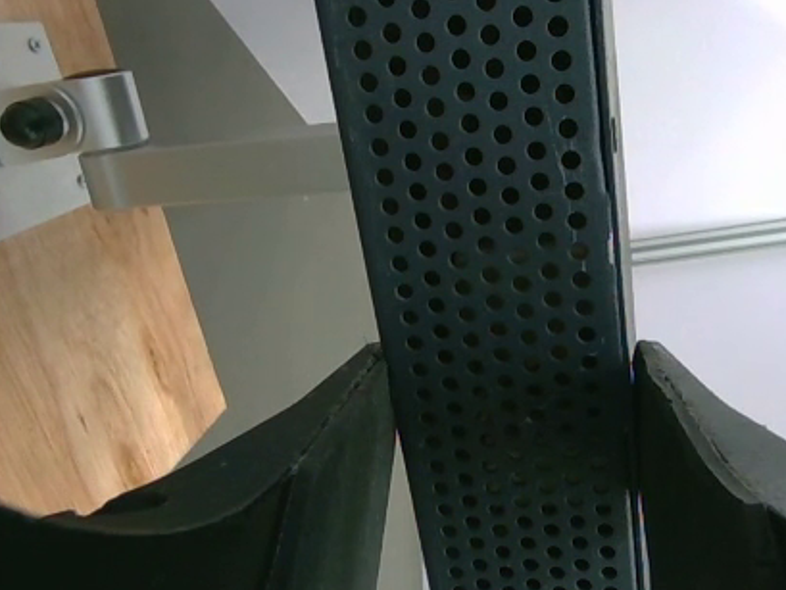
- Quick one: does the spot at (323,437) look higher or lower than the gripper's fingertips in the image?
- Lower.
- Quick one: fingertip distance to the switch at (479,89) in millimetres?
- 57 mm.
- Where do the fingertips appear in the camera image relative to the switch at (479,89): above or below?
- Below.
